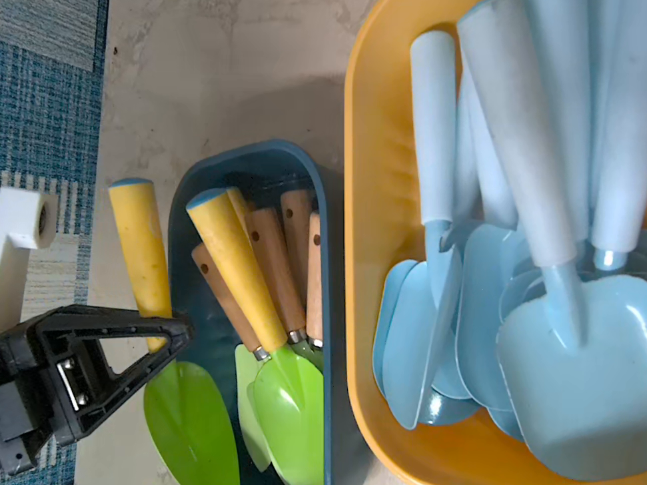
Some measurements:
Depth to the dark teal plastic bin at (259, 152), please. Answer in a sentence. I'd estimate 30.4 centimetres.
How far back from the lens is the green-bladed metal shovel at (141, 254)? Tell me briefly. About 28.0 centimetres from the camera.
From this vantage point, how far off is the point at (368, 329)? Tell me briefly. 25.2 centimetres, roughly.
Range to the point at (26, 144)? Tell me briefly. Maybe 60.0 centimetres.
What is the distance between the dark teal plastic bin at (259, 152) and the green-bladed metal shovel at (141, 254), measured point to point? Answer in a sentence. The distance is about 9.6 centimetres.
whats closer to the camera the yellow plastic bin at (356, 192) or the point at (530, 390)
Answer in a sentence. I'd say the point at (530, 390).
